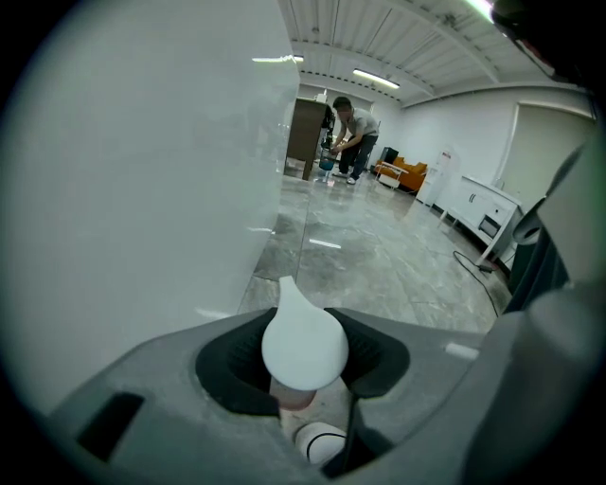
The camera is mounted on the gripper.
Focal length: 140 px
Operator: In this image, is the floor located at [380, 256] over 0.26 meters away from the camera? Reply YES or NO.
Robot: YES.
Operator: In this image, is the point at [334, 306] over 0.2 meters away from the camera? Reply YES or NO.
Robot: YES.
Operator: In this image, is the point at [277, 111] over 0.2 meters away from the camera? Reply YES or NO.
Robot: YES.
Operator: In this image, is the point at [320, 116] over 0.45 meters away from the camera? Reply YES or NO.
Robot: YES.
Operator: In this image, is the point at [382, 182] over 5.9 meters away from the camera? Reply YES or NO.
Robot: NO.
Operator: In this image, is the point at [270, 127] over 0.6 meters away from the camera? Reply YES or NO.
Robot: NO.
